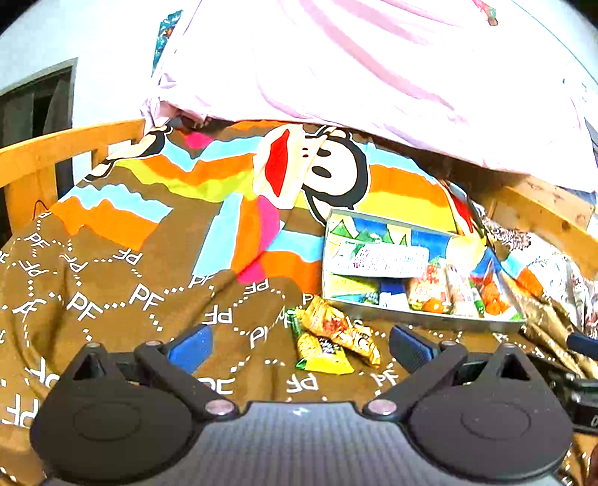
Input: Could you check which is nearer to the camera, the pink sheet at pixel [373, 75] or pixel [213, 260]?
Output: I'd say pixel [213, 260].
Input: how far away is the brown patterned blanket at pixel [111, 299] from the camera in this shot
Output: 224 millimetres.
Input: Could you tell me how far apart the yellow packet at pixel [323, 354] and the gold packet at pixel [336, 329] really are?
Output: 48 millimetres or so.
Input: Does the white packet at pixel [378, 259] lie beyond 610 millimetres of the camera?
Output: no
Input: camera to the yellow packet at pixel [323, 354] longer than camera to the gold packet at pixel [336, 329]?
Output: no
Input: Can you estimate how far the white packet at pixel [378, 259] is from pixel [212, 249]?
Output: Approximately 256 millimetres.
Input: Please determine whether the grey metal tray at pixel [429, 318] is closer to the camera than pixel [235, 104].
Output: yes
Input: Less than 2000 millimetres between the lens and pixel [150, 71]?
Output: yes
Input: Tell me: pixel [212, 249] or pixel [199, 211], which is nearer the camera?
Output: Pixel [212, 249] sits closer.
